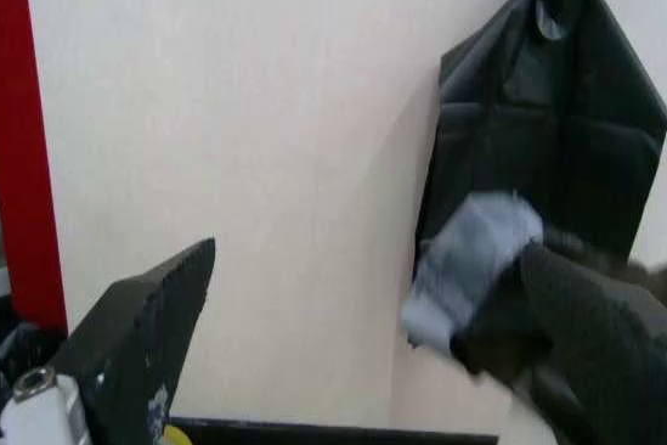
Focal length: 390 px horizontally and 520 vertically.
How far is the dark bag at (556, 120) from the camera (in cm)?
47.1
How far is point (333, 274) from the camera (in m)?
0.564
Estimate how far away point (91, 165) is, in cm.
49.9
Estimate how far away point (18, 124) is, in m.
0.602
